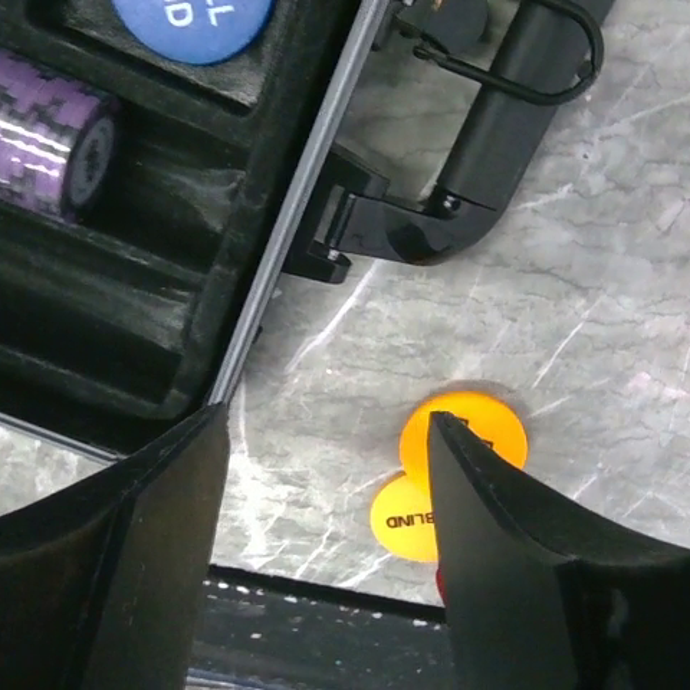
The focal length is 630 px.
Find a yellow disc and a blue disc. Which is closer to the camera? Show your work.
Yellow disc: pixel (403, 518), depth ≈ 26.2 cm
Blue disc: pixel (200, 32), depth ≈ 17.9 cm
Depths: 17.9 < 26.2
Closer: blue disc
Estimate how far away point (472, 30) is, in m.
0.169
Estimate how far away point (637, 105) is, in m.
0.197
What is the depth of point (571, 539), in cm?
7.2
